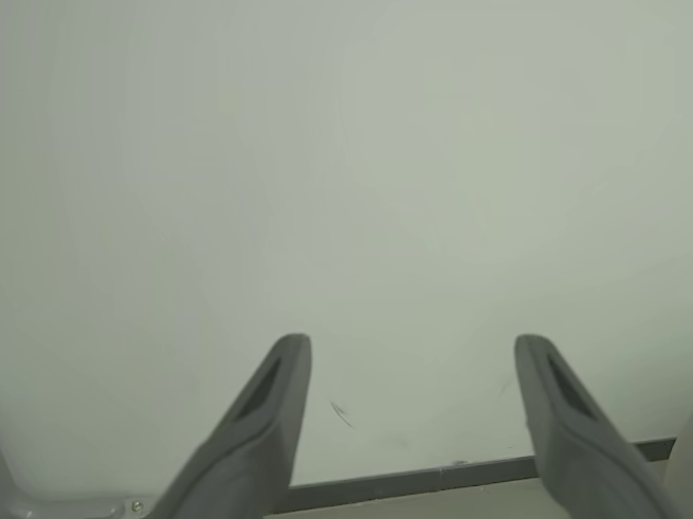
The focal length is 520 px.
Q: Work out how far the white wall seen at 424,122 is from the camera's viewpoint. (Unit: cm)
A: Approximately 70.5 cm
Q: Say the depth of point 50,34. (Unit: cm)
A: Approximately 67.2 cm
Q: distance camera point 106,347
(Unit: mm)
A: Approximately 783 mm
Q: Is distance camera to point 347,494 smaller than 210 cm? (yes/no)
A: Yes
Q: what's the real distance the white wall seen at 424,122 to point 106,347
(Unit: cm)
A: Approximately 55.3 cm
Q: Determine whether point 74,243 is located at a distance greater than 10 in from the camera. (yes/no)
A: Yes
